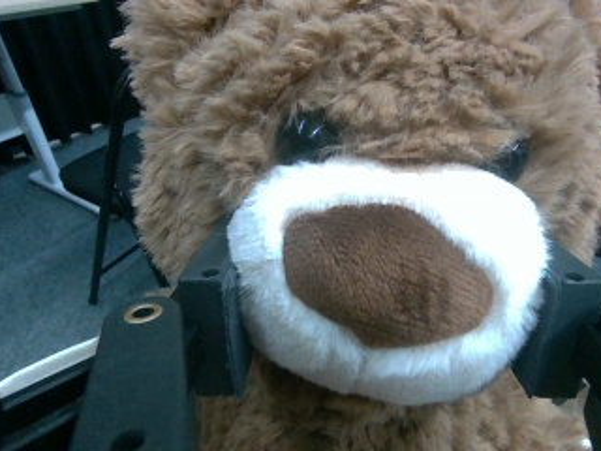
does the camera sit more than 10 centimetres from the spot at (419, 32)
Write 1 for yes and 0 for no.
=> 0
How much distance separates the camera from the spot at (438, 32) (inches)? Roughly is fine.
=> roughly 3 inches
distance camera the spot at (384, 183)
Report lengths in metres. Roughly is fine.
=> roughly 0.08 metres
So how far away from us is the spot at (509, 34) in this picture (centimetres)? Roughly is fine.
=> roughly 8 centimetres
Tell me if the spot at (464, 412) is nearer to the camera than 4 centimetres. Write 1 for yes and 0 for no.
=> 0
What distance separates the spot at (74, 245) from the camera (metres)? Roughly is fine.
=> roughly 1.45 metres
